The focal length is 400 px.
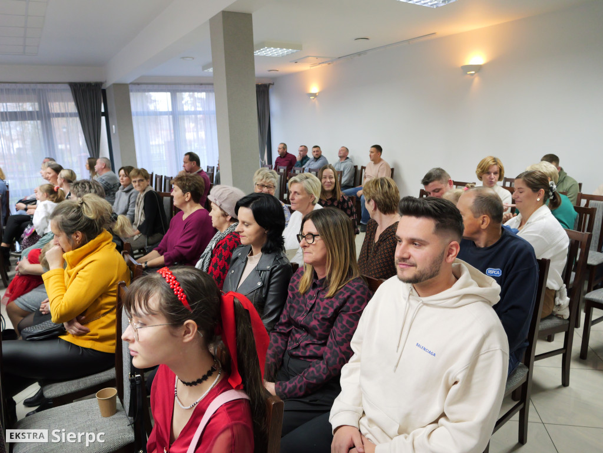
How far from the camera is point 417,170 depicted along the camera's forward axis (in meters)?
7.09

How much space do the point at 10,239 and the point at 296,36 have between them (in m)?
4.72

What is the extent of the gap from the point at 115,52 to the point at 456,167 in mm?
6419

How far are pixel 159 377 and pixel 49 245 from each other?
1.40 m

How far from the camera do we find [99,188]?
3576 mm

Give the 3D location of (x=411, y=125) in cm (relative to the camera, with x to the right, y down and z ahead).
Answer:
(197, -179, 709)

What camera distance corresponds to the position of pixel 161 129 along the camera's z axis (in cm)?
1006

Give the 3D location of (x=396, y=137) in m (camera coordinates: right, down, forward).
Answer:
(1.77, -1.67, 7.43)

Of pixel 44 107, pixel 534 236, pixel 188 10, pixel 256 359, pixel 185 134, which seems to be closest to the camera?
pixel 256 359

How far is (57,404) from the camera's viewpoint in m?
1.65

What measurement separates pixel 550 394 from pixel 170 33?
5206mm

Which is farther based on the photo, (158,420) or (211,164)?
(211,164)

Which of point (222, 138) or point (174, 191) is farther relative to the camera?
point (222, 138)

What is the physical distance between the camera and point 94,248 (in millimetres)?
1861

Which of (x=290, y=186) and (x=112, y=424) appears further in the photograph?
(x=290, y=186)

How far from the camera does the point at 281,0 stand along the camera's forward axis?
423cm

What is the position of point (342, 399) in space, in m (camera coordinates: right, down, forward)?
(0.14, 0.59, 1.35)

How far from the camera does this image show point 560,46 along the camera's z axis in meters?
4.92

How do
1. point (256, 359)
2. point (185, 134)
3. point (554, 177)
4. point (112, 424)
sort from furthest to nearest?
point (185, 134) → point (554, 177) → point (112, 424) → point (256, 359)

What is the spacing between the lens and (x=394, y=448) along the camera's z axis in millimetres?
1132

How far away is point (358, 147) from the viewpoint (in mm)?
8352

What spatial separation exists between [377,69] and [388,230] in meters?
6.21

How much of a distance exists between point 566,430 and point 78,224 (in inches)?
100
